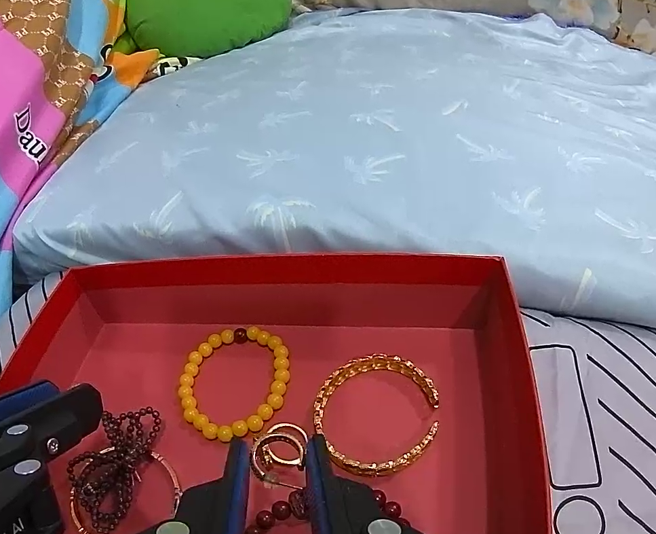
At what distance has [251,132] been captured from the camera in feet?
1.167

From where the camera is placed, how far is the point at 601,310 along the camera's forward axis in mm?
199

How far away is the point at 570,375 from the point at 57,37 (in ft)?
1.918

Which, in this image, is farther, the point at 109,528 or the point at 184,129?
the point at 184,129

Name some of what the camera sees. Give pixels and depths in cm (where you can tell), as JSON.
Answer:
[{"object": "open gold filigree cuff", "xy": [375, 425], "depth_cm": 17.4}, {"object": "thin rose-gold bangle", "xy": [127, 506]}]

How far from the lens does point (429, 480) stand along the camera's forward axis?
15.3cm

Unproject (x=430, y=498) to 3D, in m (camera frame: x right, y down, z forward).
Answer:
(0.044, 0.090, 0.147)

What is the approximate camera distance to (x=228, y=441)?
0.570ft

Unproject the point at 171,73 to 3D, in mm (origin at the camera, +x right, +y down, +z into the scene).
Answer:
(-257, -354, 652)

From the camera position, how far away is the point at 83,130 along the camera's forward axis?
1.441 ft

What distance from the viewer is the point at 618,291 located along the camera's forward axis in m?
0.194

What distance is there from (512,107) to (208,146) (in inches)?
11.26

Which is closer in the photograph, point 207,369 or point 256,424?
point 256,424

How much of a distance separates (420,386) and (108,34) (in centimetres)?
65.2

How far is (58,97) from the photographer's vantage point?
1.285 feet

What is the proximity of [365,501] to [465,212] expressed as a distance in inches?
7.50

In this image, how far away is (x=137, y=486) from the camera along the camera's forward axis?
0.521 feet

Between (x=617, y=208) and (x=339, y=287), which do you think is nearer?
(x=339, y=287)
